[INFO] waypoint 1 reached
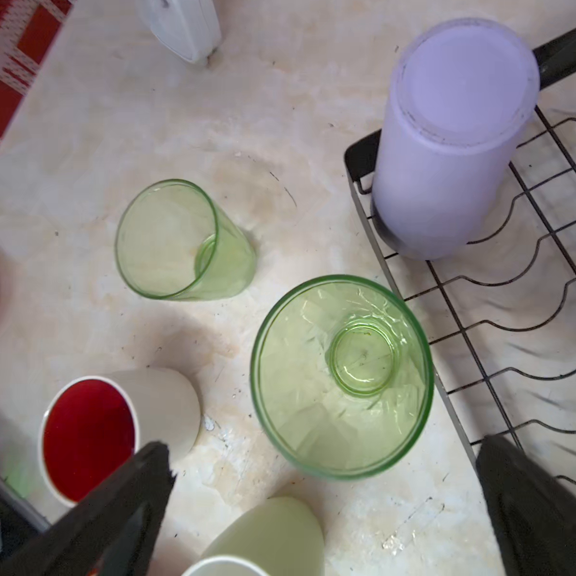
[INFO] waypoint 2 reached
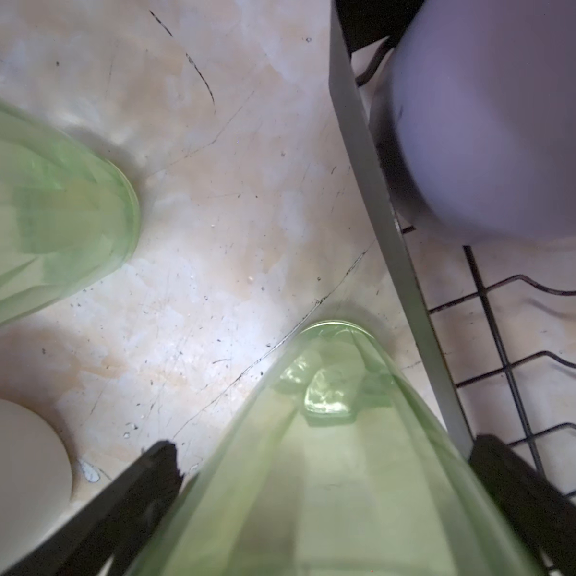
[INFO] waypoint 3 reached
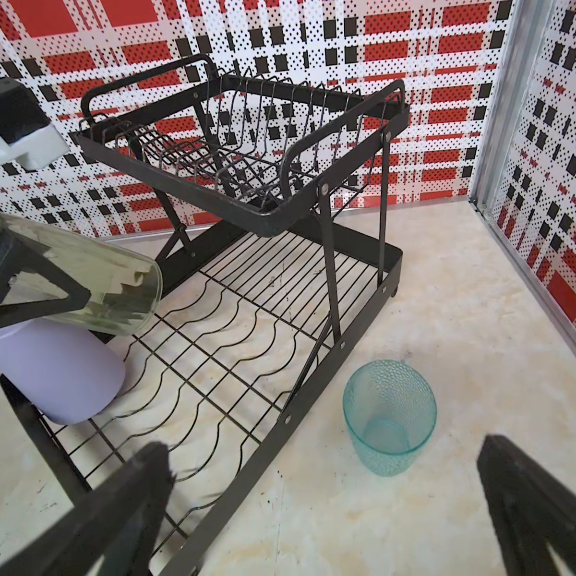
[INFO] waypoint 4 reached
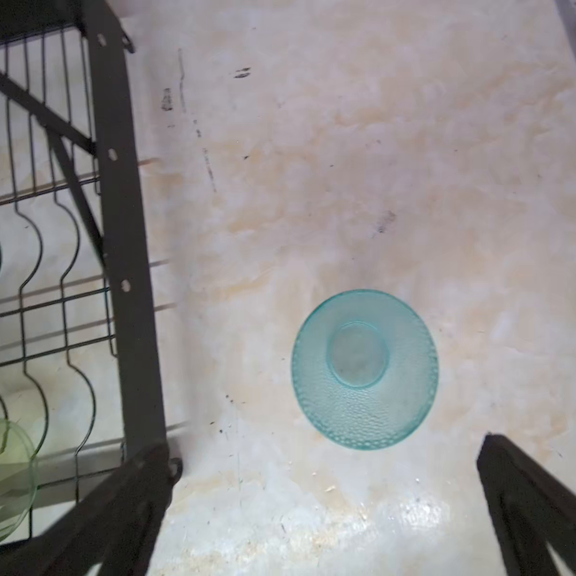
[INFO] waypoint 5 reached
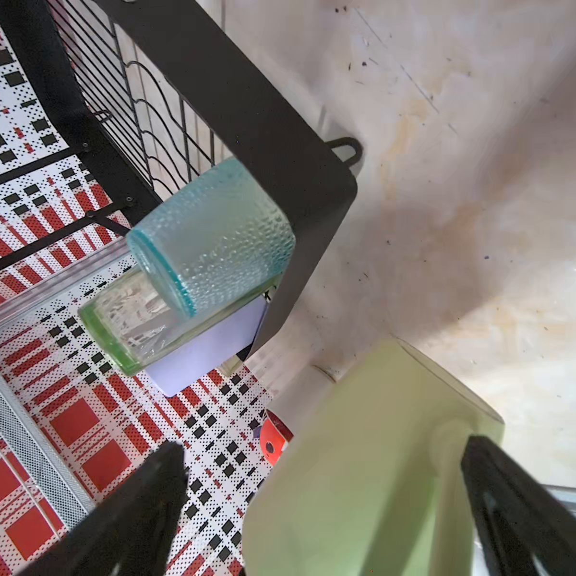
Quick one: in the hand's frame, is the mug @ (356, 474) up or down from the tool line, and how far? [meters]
0.026 m down
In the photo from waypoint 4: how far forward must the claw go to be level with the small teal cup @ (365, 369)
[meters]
0.068 m
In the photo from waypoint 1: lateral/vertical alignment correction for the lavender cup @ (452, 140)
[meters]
0.055 m right, 0.076 m up
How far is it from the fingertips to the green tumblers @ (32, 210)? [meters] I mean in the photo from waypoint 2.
0.109 m
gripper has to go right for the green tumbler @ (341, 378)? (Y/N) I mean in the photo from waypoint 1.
Y
